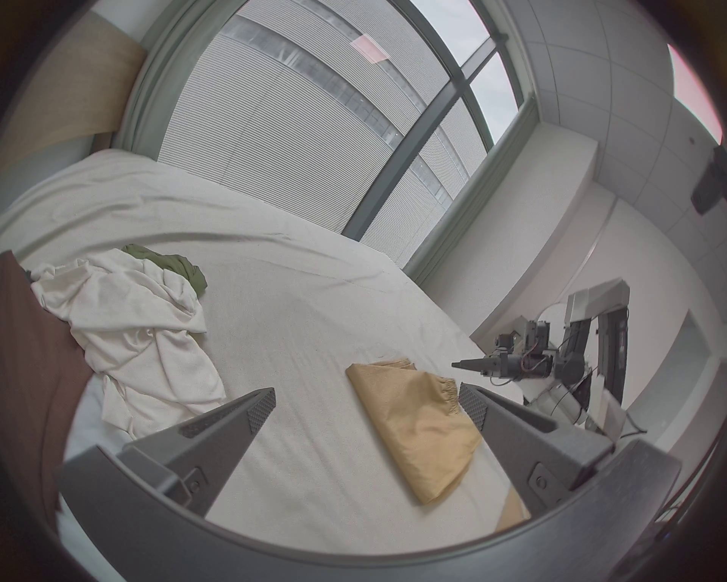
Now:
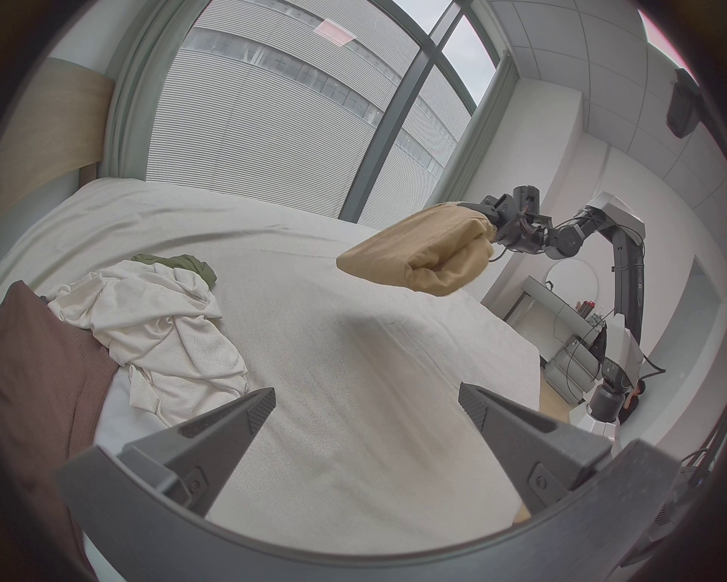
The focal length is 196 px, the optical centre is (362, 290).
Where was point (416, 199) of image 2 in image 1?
[421, 226]
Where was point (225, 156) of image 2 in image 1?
[239, 152]
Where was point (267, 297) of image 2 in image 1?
[257, 314]
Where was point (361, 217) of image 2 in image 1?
[364, 236]
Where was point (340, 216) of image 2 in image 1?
[343, 232]
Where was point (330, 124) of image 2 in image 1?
[349, 139]
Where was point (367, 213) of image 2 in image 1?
[371, 233]
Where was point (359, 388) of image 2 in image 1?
[339, 426]
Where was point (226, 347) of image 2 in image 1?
[206, 369]
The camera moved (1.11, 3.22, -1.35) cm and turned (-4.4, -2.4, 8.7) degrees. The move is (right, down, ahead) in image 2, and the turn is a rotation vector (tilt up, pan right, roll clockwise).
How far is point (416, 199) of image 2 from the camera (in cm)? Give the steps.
Match in image 1: (421, 226)
Lens distortion: small
Without the rotation = (421, 226) rotated by (4.4, 2.4, -8.7) degrees = (420, 199)
Parallax in x = 420 - 416 = 4 px, too small to triangulate
Depth ≈ 169.3 cm
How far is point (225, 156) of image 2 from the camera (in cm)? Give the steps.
Match in image 1: (239, 152)
Lens distortion: too large to triangulate
Depth ≈ 79.1 cm
